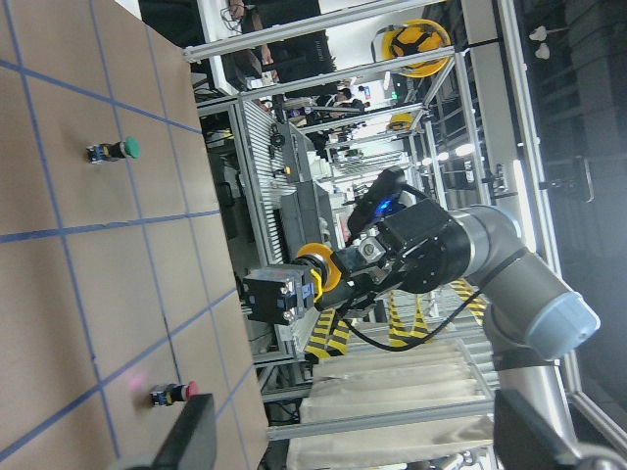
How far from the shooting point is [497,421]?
0.462 feet

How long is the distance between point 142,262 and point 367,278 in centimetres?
55.0

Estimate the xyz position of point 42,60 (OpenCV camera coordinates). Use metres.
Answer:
(-0.415, -0.259, 0.680)

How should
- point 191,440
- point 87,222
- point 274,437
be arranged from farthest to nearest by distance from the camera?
point 274,437 → point 87,222 → point 191,440

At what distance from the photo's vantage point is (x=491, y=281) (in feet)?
1.766

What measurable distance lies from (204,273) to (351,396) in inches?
45.16

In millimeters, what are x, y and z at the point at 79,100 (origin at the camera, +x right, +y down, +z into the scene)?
(-396, -219, 750)

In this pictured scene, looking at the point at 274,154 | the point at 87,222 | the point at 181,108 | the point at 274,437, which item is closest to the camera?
the point at 87,222

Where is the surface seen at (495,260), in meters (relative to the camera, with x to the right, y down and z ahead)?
(0.197, 0.031, 0.520)

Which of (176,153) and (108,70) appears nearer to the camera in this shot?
(108,70)

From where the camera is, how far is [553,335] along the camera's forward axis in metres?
0.512

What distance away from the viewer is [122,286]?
2.522 feet

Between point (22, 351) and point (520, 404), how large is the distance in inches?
23.23

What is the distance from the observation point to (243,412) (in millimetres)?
1163

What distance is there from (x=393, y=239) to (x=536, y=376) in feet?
1.008

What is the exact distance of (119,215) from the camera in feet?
2.627

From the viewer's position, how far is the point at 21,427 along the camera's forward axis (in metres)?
0.518

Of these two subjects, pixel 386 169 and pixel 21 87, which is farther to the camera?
pixel 21 87

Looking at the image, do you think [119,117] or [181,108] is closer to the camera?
[119,117]

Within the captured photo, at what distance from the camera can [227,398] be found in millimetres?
1090

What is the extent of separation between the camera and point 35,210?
61.0 cm

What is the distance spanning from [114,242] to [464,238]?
22.82 inches

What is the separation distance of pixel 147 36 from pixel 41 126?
49.7 centimetres
